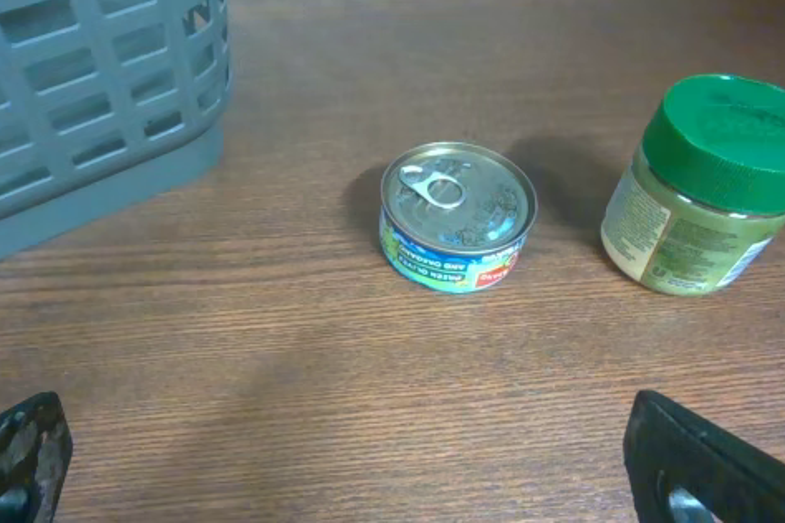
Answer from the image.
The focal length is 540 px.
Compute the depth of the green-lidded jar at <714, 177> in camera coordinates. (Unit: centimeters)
Roughly 21.2 centimeters.
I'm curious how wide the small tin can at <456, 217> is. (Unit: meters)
Roughly 0.074 meters.
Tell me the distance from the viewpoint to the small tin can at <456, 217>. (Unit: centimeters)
Roughly 25.8 centimeters.
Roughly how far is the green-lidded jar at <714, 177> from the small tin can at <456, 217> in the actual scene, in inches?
Roughly 4.2 inches.
